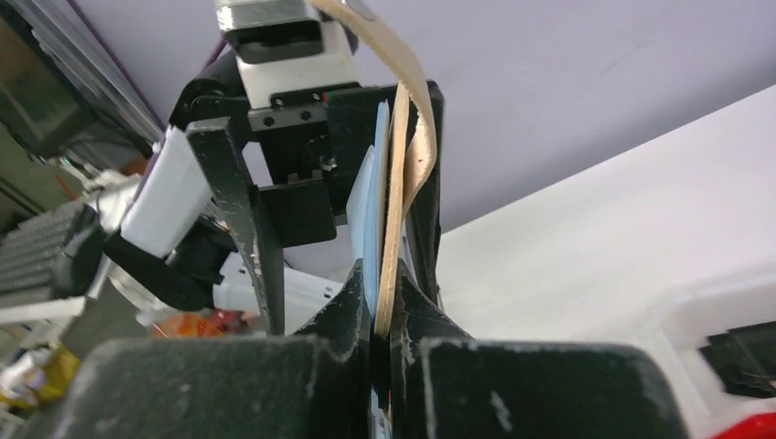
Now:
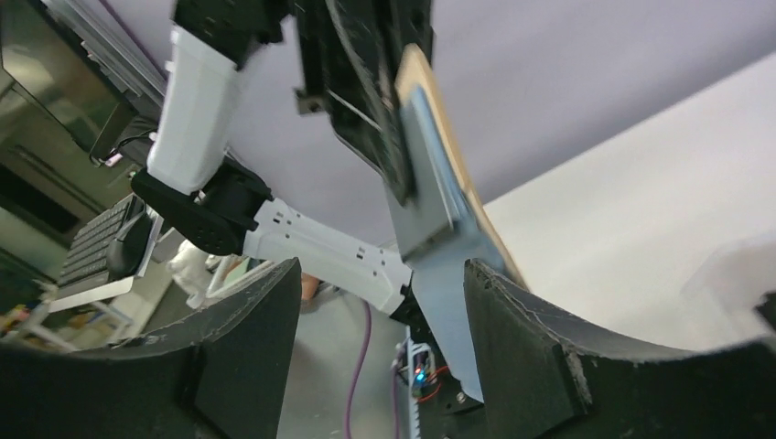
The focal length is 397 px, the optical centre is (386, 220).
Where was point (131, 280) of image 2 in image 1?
[82, 301]
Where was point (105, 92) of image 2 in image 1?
[61, 93]
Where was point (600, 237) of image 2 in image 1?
[563, 271]
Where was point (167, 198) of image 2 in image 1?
moved
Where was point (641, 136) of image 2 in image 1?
[599, 176]
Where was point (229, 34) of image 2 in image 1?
moved
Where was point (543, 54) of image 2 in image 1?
[517, 91]
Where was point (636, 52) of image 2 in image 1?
[599, 98]
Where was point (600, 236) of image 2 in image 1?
[563, 270]
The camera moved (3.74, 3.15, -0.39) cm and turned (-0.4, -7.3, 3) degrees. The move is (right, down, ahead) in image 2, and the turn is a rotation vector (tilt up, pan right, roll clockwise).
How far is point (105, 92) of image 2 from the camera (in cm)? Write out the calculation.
In image 1: (61, 93)
Lens distortion: small
With the camera's turn undone = (61, 93) rotated by (0.4, 7.3, -3) degrees = (132, 116)
Shift in x = 132 - 105 = 27 px
Pixels from centre = 132 - 386 = -254 px
Depth = (focal length * move right - pixels from centre * move ahead) / shift = (397 * 3.74 - (-254) * (-0.39)) / 27 = (1484.78 - 99.06) / 27 = 1385.72 / 27 = 51.3 cm
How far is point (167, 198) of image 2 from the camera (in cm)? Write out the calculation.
In image 1: it moved, so can't triangulate
Estimated depth: about 39.8 cm
